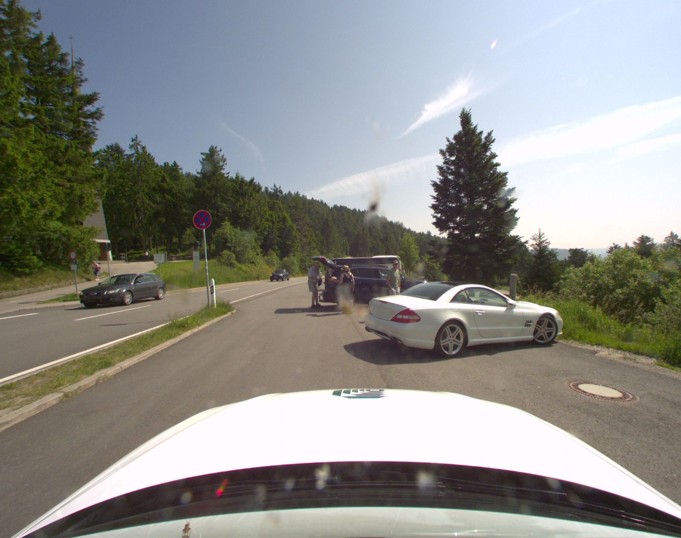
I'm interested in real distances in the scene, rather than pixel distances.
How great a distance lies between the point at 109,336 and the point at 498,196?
20.9 meters

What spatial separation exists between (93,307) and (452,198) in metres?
19.7

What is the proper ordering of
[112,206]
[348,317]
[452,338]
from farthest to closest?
[112,206] → [348,317] → [452,338]

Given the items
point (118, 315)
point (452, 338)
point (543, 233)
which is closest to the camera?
point (452, 338)

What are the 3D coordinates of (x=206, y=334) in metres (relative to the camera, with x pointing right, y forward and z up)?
(-3.08, 7.55, -1.50)

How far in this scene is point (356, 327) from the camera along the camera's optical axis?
8073mm

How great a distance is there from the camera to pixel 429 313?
5509 millimetres

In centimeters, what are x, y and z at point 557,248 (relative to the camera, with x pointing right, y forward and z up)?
(1880, 2657, 174)

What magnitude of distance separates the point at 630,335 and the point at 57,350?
1224 cm

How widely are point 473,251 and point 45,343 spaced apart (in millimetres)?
17572

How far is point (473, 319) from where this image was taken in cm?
576

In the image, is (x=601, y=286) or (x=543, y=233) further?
(x=543, y=233)

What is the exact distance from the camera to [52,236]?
24.1 meters

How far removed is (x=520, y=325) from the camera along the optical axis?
6231 mm

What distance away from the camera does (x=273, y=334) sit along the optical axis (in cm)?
746

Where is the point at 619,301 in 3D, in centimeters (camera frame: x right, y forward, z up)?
(1568, 1711, -182)

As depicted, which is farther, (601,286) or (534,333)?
(601,286)

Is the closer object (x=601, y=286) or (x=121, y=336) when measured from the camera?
(x=121, y=336)

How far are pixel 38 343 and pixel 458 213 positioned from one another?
1862cm

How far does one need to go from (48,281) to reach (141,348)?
2463cm

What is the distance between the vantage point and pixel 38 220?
19.4 metres

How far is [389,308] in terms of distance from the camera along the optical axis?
576 centimetres

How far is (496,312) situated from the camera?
5.99 m
